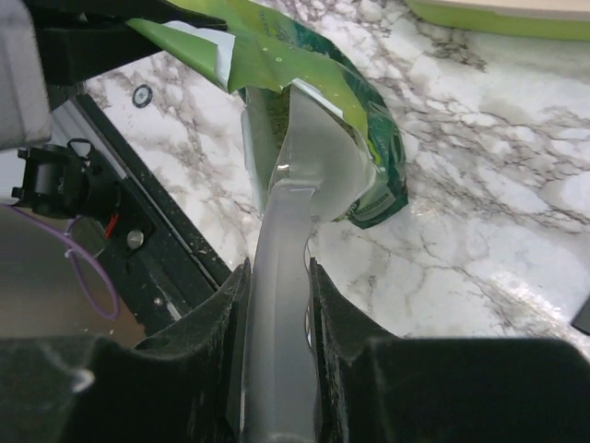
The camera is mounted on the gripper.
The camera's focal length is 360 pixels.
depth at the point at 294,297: 12 centimetres
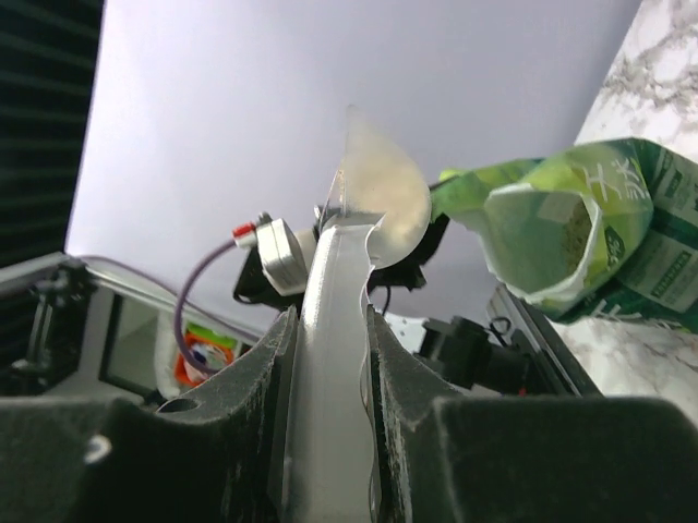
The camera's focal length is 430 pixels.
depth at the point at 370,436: 10 centimetres
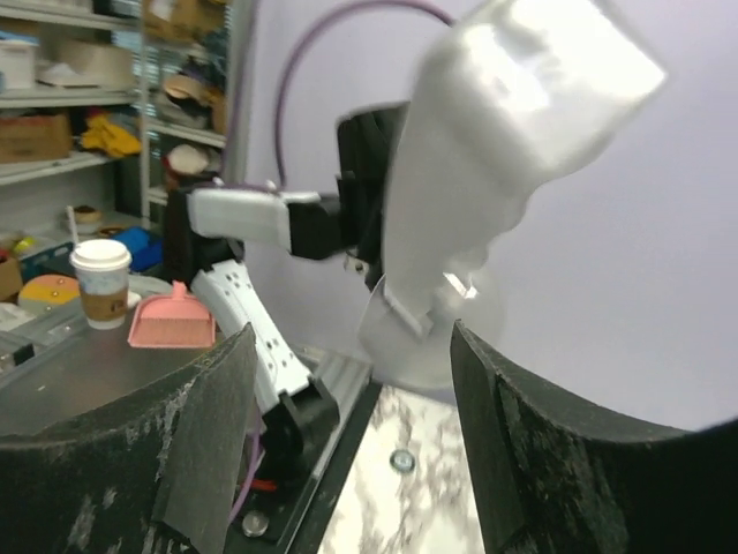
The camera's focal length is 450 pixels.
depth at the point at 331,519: 58 centimetres
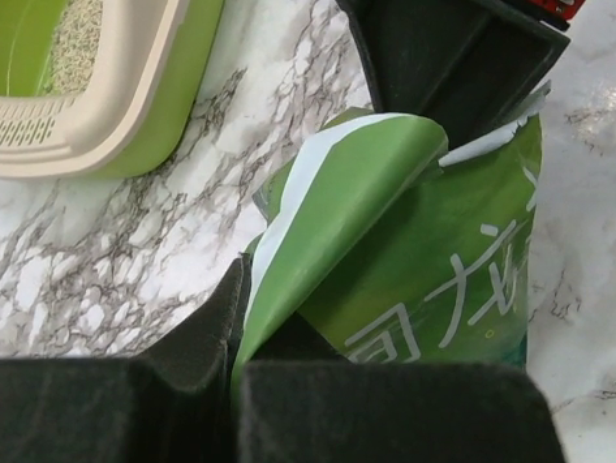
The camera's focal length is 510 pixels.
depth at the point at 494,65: 17 centimetres
